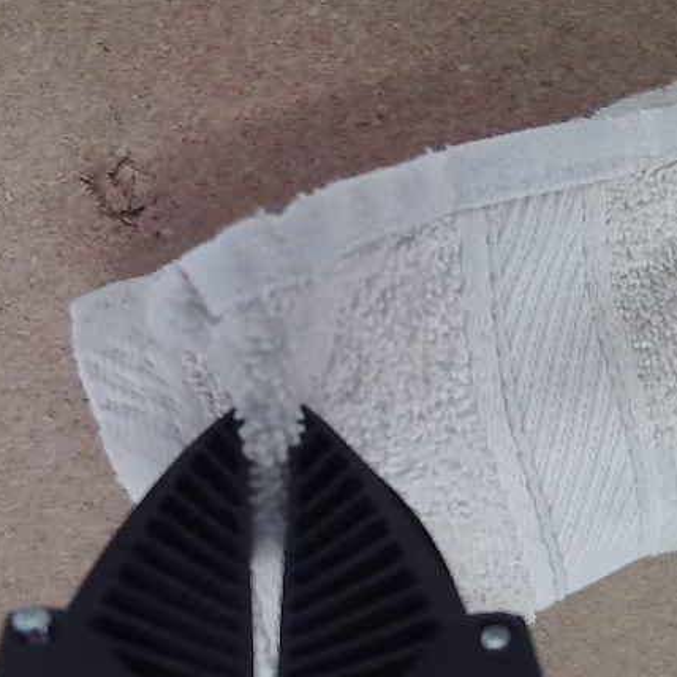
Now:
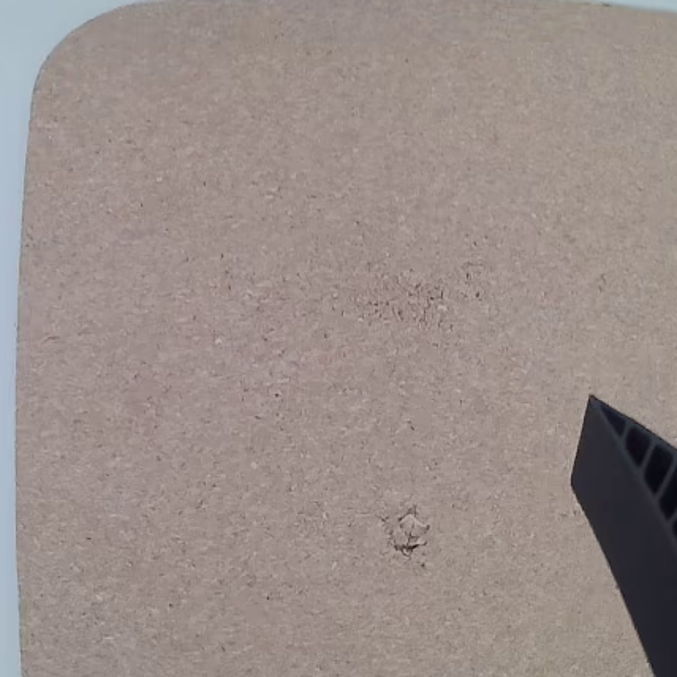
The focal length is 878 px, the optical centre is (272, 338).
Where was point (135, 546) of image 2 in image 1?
out of view
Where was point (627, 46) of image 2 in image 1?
out of view
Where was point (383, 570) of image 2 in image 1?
[101, 253]
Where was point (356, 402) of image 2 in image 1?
[28, 38]
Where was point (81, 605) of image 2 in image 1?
out of view
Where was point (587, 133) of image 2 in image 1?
out of view
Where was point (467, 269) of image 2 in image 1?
out of view
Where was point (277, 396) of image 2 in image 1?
out of view
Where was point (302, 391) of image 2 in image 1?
out of view
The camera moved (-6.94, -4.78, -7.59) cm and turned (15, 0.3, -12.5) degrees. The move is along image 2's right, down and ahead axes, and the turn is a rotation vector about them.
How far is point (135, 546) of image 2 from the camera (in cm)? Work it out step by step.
Match in image 1: out of view, so can't triangulate
Depth: about 25.4 cm
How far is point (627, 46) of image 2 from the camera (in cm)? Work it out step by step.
Match in image 1: out of view, so can't triangulate
Depth: about 29.1 cm
